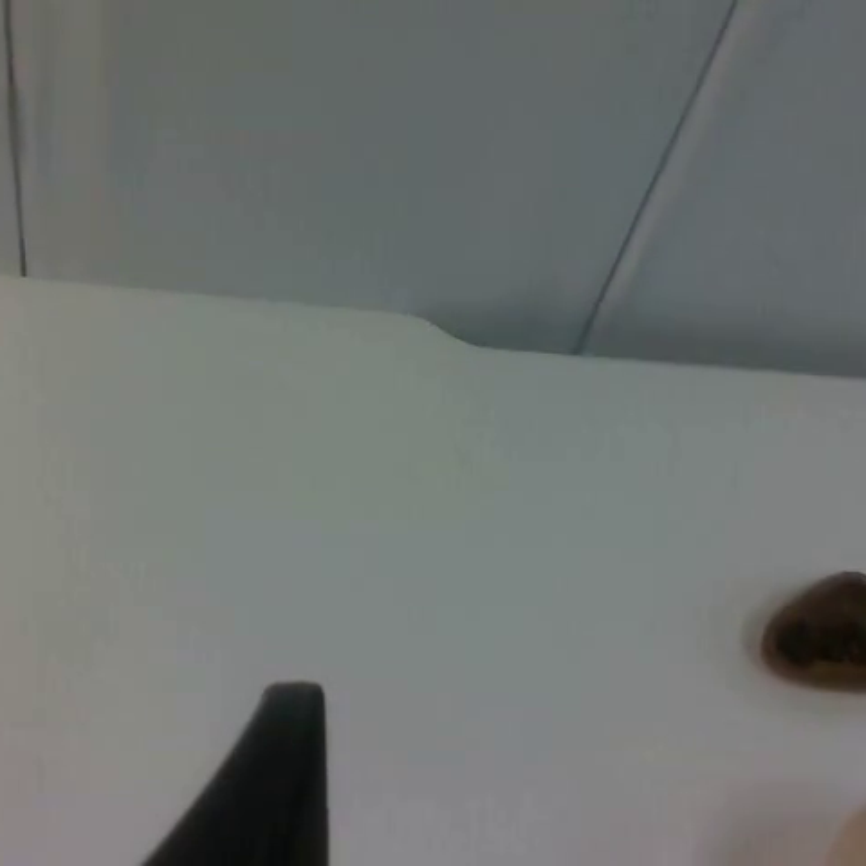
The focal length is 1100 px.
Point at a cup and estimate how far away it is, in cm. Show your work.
Location: (841, 632)
Edges: (843, 572), (843, 691)
Size in the image = 691 - 572 = 119 px
True size: about 7.1 cm
Depth = focal length * true size / size in the image = 1100 * 7.1 / 119 = 65.6 cm
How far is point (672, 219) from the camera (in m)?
0.729
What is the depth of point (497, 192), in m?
0.695
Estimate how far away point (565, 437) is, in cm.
72.0
